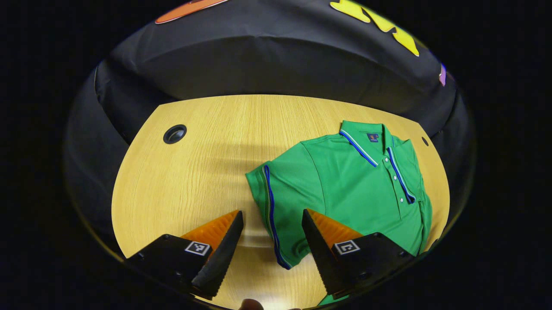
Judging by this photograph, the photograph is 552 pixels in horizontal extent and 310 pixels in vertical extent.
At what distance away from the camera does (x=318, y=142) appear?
0.756 feet

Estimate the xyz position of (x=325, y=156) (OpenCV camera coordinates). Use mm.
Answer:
(82, -1, 212)

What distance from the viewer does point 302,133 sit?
0.242 meters

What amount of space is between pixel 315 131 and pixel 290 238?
8.18 inches

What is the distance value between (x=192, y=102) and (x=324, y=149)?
0.336 metres

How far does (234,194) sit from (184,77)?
325 millimetres

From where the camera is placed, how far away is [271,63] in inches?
9.15

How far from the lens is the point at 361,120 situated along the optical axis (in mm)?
293

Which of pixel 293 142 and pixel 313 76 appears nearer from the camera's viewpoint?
pixel 293 142

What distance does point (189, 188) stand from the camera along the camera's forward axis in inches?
6.39

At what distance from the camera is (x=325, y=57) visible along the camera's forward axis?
21.3 cm

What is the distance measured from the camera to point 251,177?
0.181 m

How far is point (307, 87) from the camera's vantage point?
0.977 feet

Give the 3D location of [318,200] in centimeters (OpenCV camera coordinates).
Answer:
(5.7, 6.5, 16.8)

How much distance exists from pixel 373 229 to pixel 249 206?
0.617 ft

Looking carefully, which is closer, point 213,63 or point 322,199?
point 322,199

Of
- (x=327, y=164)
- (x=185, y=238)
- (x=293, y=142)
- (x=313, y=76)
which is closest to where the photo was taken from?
(x=185, y=238)

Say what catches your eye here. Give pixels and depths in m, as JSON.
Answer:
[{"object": "green polo shirt", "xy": [345, 185], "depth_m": 0.183}]
